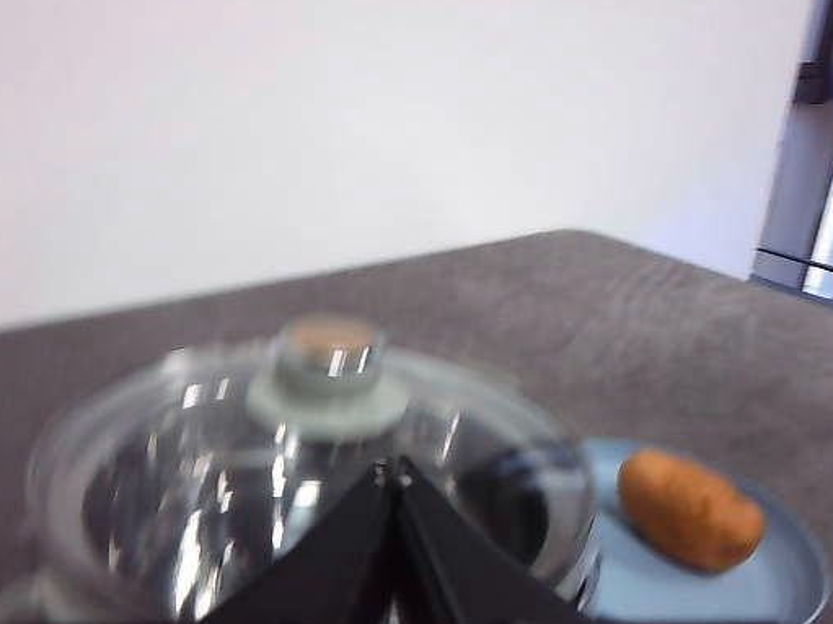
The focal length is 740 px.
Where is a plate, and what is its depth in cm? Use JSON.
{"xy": [783, 584], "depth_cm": 46.8}
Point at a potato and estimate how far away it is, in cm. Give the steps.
Pixel: (685, 509)
Endpoints: (666, 555), (706, 469)
Apparent size = sqrt((706 - 666)^2 + (555 - 469)^2) = 95 px
True size ≈ 6.2 cm
Distance from the camera = focal length * true size / apparent size = 740 * 6.2 / 95 = 48.3 cm
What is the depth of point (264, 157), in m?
0.88
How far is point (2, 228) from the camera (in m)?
0.74
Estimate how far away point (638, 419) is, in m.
0.67
